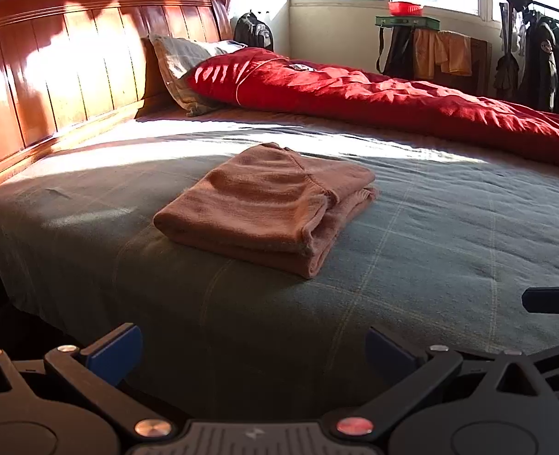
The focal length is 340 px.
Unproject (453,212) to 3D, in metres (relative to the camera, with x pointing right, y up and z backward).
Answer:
(0.282, 0.027, -0.505)

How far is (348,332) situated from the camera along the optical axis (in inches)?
12.59

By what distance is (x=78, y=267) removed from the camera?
0.458 metres

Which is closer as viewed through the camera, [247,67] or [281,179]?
[281,179]

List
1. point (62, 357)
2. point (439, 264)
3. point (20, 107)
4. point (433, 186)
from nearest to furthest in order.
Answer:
point (62, 357) < point (439, 264) < point (433, 186) < point (20, 107)

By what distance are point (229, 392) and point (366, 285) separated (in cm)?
22.0

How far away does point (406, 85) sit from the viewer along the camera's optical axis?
43.45 inches

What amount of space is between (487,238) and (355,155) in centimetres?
37.0

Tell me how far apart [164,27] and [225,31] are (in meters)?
0.475

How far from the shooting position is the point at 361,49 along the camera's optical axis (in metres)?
2.348

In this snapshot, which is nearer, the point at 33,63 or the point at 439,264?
the point at 439,264

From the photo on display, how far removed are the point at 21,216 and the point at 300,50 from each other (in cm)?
260.5

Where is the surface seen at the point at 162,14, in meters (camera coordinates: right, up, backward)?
(-0.465, 0.896, -1.166)

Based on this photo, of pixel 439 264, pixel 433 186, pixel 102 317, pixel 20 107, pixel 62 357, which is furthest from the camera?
pixel 20 107

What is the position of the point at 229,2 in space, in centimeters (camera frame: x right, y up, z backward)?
(-24.5, 122.5, -155.5)

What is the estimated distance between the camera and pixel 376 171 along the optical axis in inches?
25.64

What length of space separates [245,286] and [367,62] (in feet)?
8.234

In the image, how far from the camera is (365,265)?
15.26 inches

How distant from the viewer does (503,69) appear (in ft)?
5.428

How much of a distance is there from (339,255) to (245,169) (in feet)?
0.665

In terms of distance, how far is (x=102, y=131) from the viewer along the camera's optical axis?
3.378 ft

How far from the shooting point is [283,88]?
1.035 m
